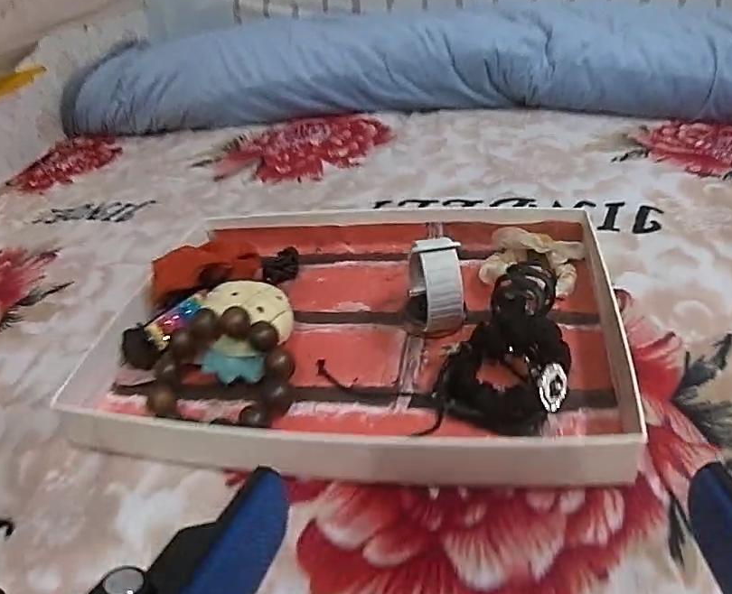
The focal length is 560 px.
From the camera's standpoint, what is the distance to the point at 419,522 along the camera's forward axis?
0.243 meters

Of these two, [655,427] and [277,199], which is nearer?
[655,427]

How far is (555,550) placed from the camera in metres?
0.216

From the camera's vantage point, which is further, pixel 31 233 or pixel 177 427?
pixel 31 233

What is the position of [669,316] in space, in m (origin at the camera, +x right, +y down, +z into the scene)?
(0.202, 0.012, 0.334)

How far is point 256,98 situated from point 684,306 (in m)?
0.771

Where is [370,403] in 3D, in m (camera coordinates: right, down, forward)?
(0.001, 0.060, 0.310)

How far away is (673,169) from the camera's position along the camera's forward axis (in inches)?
20.46

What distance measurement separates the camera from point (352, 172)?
0.643 metres

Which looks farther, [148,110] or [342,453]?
[148,110]

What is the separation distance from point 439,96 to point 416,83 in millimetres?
41

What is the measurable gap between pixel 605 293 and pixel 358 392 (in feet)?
0.541

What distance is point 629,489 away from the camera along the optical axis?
23.5 cm

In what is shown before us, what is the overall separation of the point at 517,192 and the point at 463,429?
1.008 feet

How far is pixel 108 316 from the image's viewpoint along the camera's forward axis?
45.0 centimetres

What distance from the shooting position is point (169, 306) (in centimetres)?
37.3

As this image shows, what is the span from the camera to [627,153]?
587 mm

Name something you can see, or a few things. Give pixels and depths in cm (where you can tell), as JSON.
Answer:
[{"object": "white watch band", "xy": [437, 284]}, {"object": "tray", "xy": [393, 456], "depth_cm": 24.1}]
